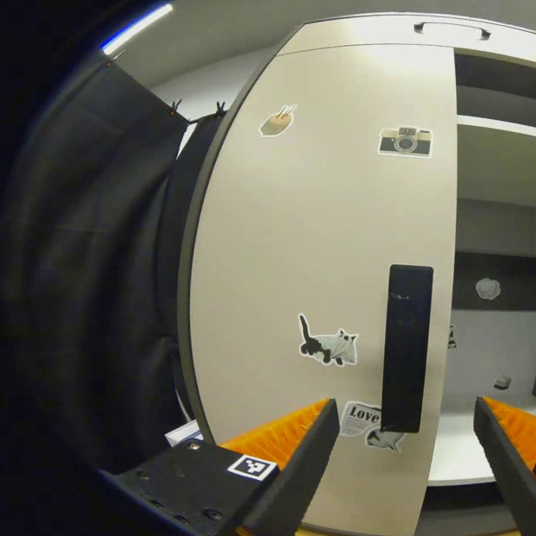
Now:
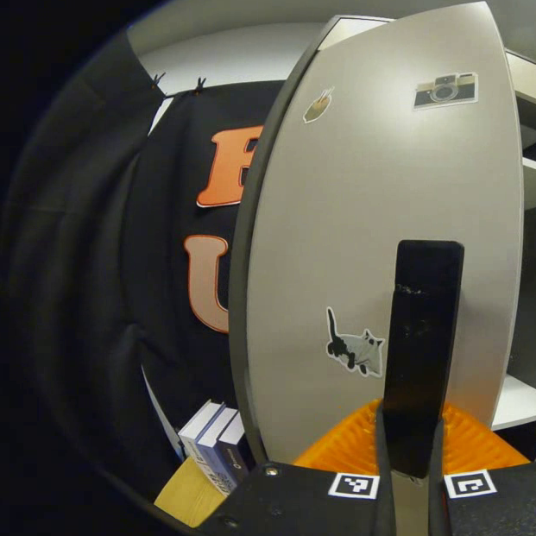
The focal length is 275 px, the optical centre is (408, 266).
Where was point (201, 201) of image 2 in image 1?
hidden
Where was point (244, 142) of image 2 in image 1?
hidden
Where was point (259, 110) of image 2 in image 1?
hidden
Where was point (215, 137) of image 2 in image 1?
hidden
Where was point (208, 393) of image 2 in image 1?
hidden
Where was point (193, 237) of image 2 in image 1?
hidden
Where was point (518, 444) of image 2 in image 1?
out of view
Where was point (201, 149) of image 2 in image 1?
hidden
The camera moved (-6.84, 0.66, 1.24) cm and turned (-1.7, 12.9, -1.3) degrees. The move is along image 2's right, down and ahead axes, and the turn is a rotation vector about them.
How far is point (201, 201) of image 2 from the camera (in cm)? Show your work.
In image 1: hidden, so can't triangulate
Estimated depth ≈ 31.0 cm
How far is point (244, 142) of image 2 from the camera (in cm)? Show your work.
In image 1: hidden, so can't triangulate
Estimated depth ≈ 32.8 cm
